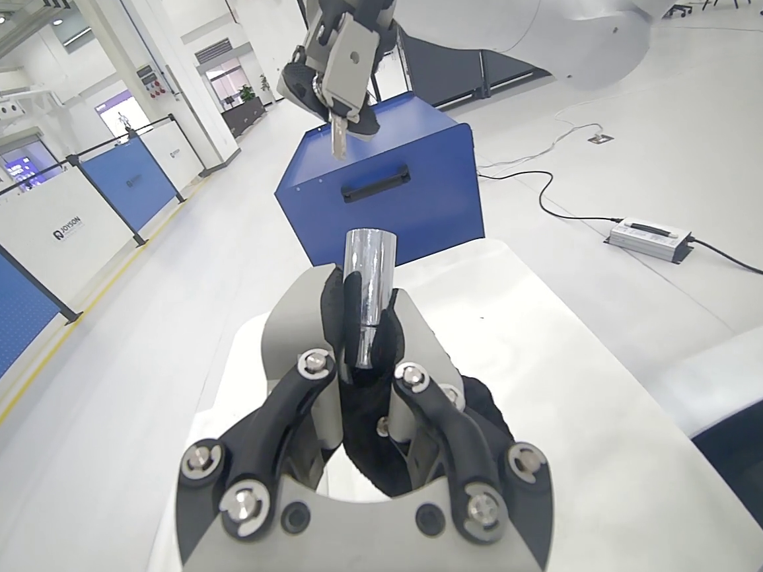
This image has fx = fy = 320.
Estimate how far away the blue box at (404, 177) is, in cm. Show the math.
Physical size: about 40.5 cm
Edge pixels: (286, 217), (473, 155)
Size in the image = sqrt((473 - 286)^2 + (217 - 155)^2) = 197 px
Depth = focal length * physical size / size in the image = 320 * 40.5 / 197 = 65.8 cm
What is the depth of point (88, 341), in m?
2.39
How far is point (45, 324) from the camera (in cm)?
256.9
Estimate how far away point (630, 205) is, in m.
1.51
